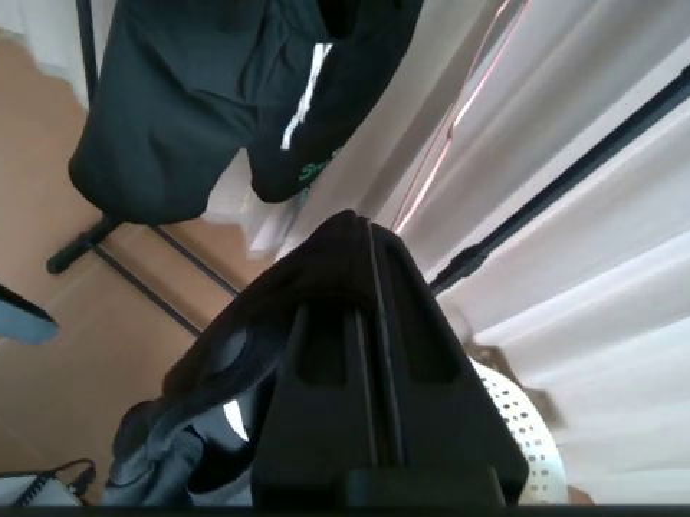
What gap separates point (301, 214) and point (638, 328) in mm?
783

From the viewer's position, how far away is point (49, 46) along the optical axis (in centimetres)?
143.0

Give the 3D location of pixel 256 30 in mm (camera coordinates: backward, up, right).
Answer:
(-467, 229, -89)

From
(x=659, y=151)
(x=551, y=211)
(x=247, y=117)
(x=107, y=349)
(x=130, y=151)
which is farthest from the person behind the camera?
(x=107, y=349)

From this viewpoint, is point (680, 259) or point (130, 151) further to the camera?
point (680, 259)

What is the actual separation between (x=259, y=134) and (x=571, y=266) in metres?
0.646

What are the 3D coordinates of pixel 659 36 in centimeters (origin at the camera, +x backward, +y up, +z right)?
(-61.3, 28.2, 39.8)

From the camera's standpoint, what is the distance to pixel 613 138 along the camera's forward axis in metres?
0.452

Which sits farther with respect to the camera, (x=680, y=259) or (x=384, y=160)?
(x=384, y=160)

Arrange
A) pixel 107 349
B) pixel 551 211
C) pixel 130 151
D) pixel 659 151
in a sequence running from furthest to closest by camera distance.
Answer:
pixel 107 349
pixel 551 211
pixel 659 151
pixel 130 151

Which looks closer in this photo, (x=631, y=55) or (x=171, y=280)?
(x=631, y=55)

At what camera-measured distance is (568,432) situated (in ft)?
4.333

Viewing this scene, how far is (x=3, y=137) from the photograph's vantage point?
1.373 metres

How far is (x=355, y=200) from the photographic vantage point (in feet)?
3.872

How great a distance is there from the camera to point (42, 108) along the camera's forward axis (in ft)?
4.820

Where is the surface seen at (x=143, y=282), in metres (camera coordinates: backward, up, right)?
(-1.324, -0.069, -0.582)

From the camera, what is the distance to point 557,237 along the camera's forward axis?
3.112 ft

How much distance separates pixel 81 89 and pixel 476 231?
1.331m

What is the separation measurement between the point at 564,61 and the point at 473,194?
29.0 cm

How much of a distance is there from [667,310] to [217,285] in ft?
3.624

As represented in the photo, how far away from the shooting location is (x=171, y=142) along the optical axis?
56.9 cm

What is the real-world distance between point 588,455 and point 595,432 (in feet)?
0.416

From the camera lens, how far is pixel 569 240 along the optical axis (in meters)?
0.923
